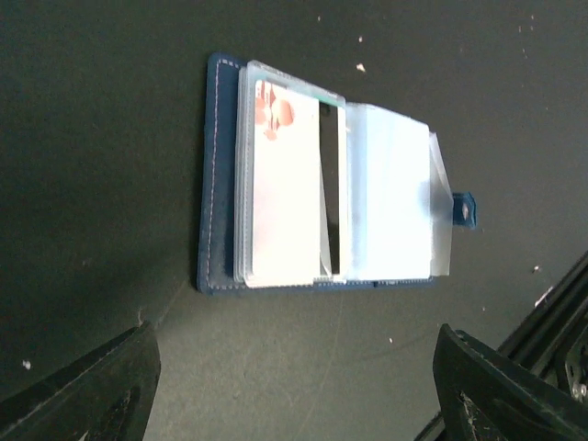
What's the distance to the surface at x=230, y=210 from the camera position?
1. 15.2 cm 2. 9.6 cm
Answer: 1
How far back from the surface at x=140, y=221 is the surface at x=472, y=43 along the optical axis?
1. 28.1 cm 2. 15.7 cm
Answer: 2
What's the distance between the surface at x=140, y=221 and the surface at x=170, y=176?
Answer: 2.2 cm
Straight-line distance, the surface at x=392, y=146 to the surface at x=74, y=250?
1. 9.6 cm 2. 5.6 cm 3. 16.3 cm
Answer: 3
